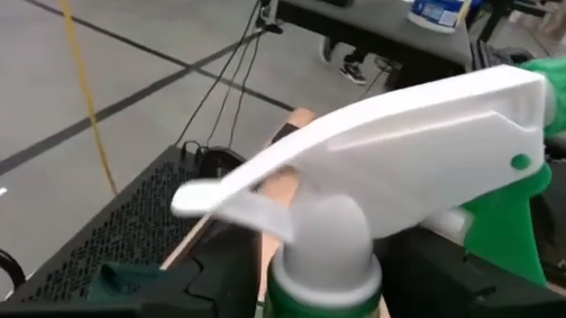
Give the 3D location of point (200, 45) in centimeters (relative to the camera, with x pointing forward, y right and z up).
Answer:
(285.7, -65.4, 89.7)

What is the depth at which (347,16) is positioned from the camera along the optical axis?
736 mm

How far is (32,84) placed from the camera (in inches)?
75.83

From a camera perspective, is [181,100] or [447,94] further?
[181,100]

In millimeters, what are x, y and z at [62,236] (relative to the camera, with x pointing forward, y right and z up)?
(1270, -783, -275)

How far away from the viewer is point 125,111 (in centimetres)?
193.9

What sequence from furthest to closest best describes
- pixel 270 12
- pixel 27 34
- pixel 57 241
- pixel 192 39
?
1. pixel 192 39
2. pixel 27 34
3. pixel 57 241
4. pixel 270 12

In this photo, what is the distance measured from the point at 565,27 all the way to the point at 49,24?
5206mm

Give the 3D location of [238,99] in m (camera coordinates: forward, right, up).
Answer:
(2.312, -0.283, 0.379)

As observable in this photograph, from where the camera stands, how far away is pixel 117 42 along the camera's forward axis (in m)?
2.569

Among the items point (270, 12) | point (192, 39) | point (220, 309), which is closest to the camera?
point (220, 309)

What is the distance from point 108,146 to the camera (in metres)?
1.690

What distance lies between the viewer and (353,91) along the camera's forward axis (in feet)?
9.264

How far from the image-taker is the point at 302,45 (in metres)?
3.377

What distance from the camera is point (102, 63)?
227.6 cm

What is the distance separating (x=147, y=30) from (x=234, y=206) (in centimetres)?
312.3

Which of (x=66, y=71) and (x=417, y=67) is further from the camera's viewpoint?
(x=66, y=71)

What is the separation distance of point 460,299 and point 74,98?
222.4cm

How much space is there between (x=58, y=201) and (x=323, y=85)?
1.971m

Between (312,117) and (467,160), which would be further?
(312,117)

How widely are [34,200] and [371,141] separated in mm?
1615

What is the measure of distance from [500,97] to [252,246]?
0.065 m

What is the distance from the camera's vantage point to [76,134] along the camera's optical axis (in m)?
1.708
